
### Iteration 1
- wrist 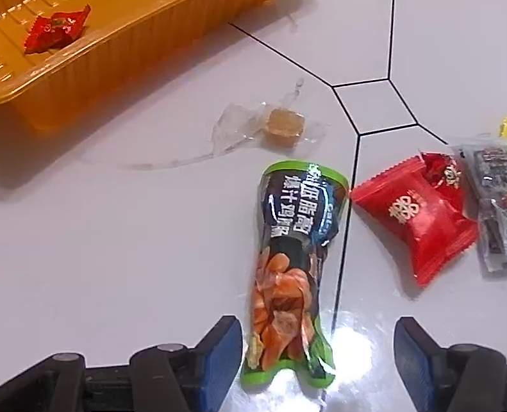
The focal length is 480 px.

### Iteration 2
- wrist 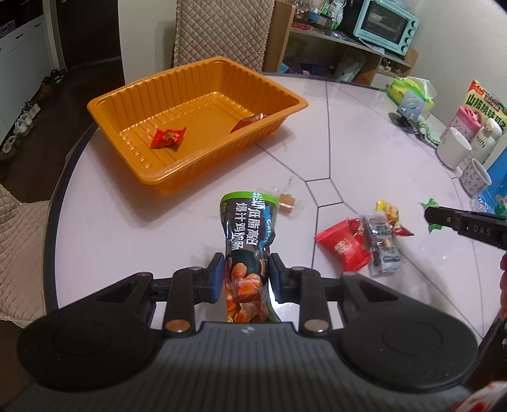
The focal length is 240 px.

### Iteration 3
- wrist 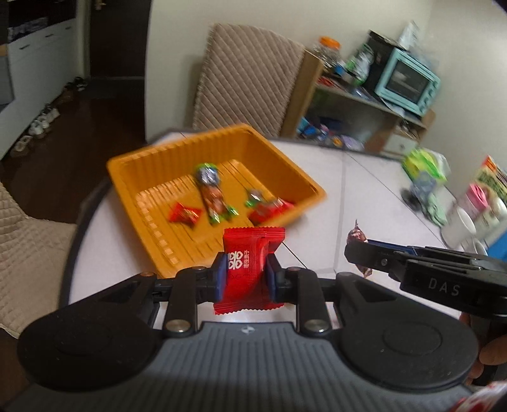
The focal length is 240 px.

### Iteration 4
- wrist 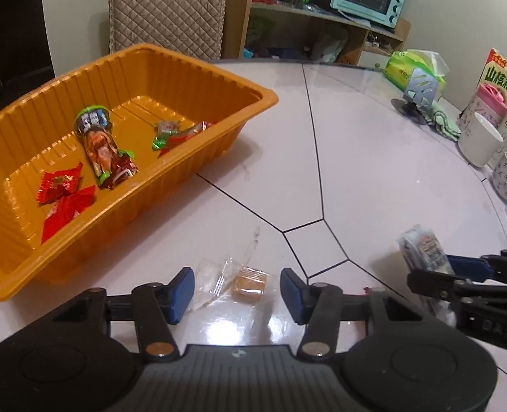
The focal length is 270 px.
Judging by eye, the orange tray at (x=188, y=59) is 0.261 m from the camera.
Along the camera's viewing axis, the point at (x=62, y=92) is 0.219 m out.
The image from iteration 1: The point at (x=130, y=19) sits 0.238 m from the camera.
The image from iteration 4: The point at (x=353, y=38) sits 0.986 m from the camera.
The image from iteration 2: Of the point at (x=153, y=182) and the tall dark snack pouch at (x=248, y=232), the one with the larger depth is the point at (x=153, y=182).
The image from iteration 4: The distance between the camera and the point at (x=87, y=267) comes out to 0.171 m.
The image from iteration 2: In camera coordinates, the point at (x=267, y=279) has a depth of 0.142 m.
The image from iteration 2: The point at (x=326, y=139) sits 0.402 m from the camera.
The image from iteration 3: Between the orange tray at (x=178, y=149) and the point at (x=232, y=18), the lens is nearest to the orange tray at (x=178, y=149).
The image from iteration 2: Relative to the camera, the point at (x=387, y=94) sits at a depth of 0.641 m.
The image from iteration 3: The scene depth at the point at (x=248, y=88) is 1.006 m.
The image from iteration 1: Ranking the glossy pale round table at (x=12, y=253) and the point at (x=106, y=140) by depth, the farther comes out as the point at (x=106, y=140).
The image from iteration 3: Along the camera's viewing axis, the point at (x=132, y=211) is 0.259 m out.
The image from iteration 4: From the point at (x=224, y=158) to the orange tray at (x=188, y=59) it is 0.124 m.
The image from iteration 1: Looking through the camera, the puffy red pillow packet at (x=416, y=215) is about 0.229 m away.
